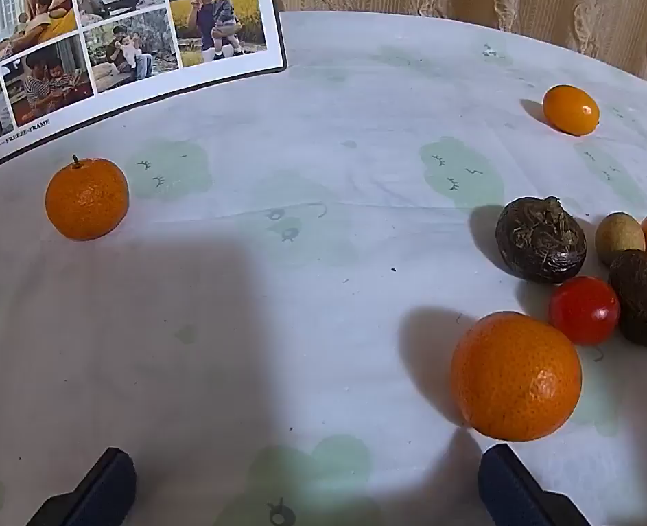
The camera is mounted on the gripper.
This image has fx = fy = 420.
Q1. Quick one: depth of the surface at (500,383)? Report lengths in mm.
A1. Relative to the camera, the surface at (500,383) sits at a depth of 95 mm.

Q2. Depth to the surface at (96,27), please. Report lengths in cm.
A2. The surface at (96,27) lies at roughly 23.7 cm from the camera.

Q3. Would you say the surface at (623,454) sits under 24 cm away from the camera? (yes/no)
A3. Yes.

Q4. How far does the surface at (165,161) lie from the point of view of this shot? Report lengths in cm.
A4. The surface at (165,161) has a depth from the camera of 21.6 cm.

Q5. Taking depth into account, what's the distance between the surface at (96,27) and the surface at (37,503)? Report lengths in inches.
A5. The distance from the surface at (96,27) to the surface at (37,503) is 11.6 in.

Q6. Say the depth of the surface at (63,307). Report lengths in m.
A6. In this image, the depth of the surface at (63,307) is roughly 0.143 m.

